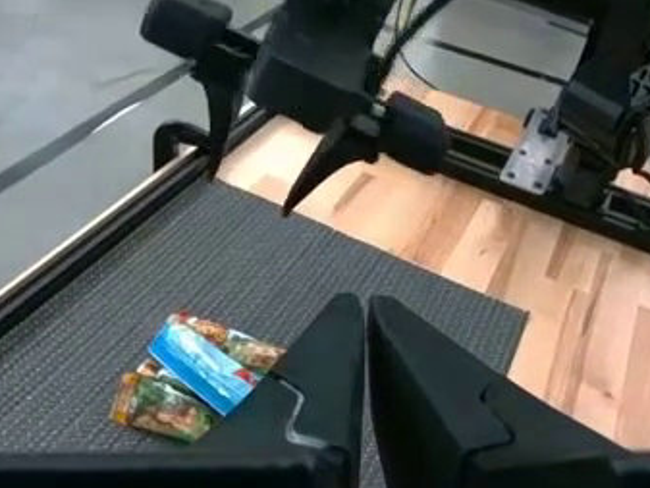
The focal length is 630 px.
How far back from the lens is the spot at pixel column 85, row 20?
~276.8 cm.
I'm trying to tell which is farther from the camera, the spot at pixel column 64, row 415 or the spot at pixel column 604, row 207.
The spot at pixel column 604, row 207.
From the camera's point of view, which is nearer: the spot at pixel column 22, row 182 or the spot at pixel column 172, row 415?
The spot at pixel column 172, row 415.
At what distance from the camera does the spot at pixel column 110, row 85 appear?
~238.1 cm.
